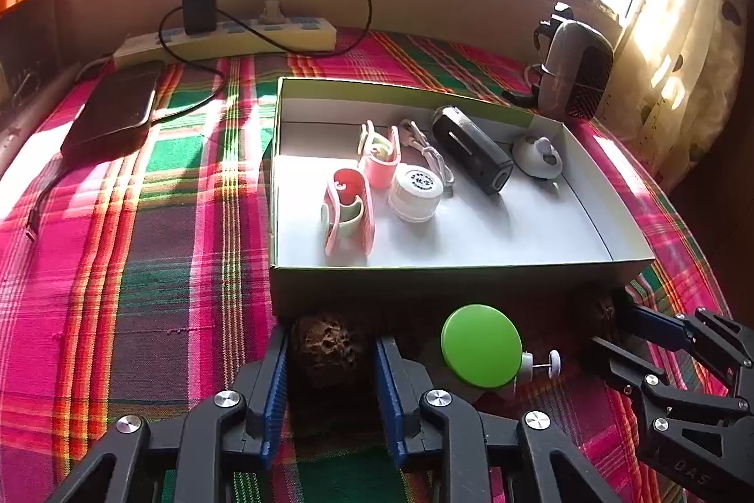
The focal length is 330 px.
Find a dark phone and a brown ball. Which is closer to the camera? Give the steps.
Dark phone: pixel (111, 127), depth ≈ 18.8 cm
Brown ball: pixel (329, 347), depth ≈ 11.0 cm
Depths: 11.0 < 18.8
Answer: brown ball
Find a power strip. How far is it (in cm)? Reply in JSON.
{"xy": [302, 33], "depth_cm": 30.4}
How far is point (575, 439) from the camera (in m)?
0.107
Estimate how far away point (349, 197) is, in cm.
16.0
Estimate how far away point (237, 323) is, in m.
0.132
